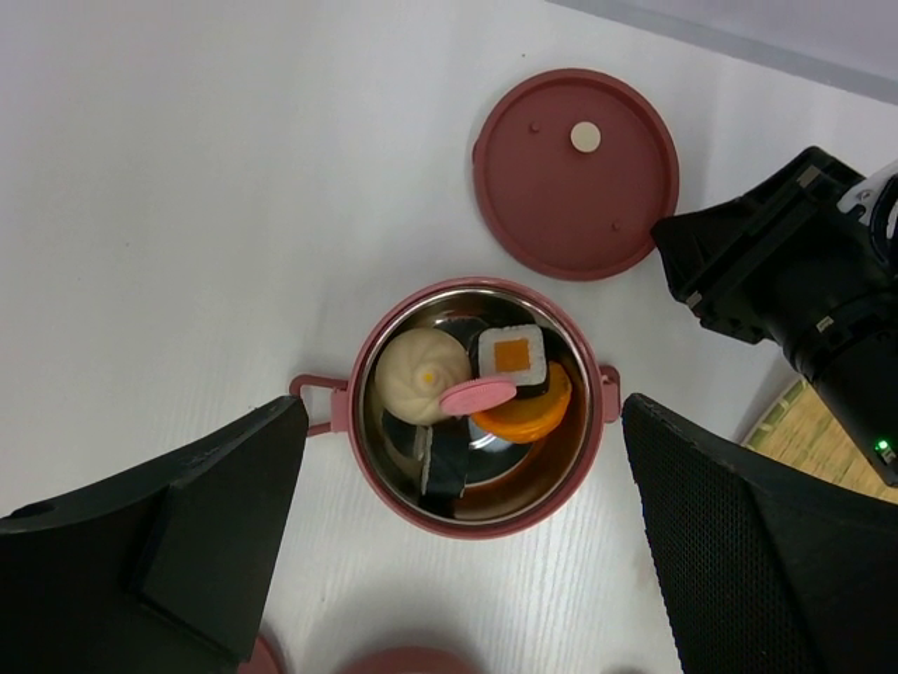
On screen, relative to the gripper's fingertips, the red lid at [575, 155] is higher.
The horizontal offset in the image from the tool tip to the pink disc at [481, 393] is 12 mm right.
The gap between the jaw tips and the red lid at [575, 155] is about 285 mm.
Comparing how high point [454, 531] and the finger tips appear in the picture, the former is lower.
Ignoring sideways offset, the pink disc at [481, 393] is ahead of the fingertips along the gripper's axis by 91 mm.
